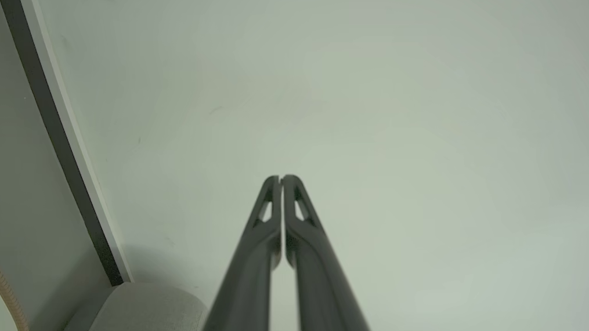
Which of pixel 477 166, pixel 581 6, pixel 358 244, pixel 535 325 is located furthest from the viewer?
pixel 535 325

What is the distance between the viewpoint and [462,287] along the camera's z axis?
32.75 inches

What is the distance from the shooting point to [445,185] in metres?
0.66

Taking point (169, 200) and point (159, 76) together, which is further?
point (169, 200)

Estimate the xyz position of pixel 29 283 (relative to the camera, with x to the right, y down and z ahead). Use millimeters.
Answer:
(-533, 239, 517)

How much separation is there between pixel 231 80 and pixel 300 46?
0.14m

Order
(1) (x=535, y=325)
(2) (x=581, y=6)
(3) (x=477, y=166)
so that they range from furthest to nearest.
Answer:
(1) (x=535, y=325), (3) (x=477, y=166), (2) (x=581, y=6)

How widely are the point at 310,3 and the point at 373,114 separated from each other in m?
0.24

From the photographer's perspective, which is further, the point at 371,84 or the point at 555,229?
the point at 555,229

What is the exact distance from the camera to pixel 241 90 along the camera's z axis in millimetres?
543

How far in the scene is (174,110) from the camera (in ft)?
1.83

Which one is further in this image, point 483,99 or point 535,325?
point 535,325

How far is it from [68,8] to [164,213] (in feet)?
1.52

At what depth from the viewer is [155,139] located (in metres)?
0.58

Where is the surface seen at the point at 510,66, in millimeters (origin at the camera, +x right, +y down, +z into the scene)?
(402, -184, 540)

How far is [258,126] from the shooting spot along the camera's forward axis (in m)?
0.58

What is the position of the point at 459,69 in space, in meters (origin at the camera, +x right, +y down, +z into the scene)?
(0.308, -0.180, 0.541)

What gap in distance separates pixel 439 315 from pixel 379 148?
62.7 cm

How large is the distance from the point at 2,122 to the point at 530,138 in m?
1.03

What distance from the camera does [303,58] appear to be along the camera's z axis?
0.52 metres

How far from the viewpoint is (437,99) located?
0.57 m

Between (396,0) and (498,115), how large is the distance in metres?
0.31

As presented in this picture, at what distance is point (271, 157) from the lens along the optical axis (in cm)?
61.7
